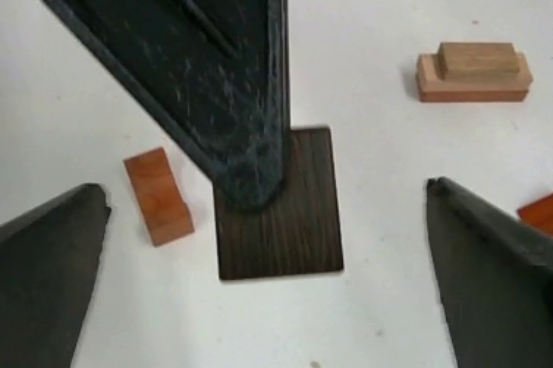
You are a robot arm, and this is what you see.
I need to move sideways to line up with the dark brown block at x=289, y=239, and the move is 0.006 metres right.
Along the camera's viewing axis, the dark brown block at x=289, y=239 is 0.136 metres out.
